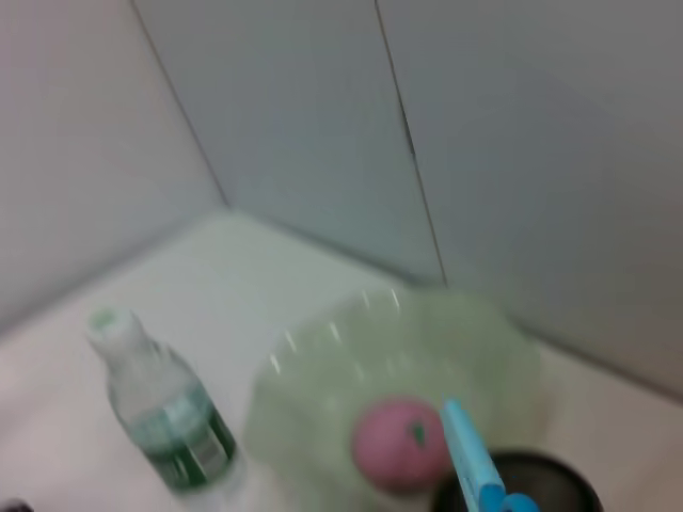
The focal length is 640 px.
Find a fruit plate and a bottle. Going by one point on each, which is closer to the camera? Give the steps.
Fruit plate: pixel (397, 341), depth ≈ 55.3 cm
Bottle: pixel (164, 410), depth ≈ 43.5 cm
Depths: 43.5 < 55.3
Answer: bottle
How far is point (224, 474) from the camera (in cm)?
47.9
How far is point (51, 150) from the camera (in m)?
0.771
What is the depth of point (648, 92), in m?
0.358
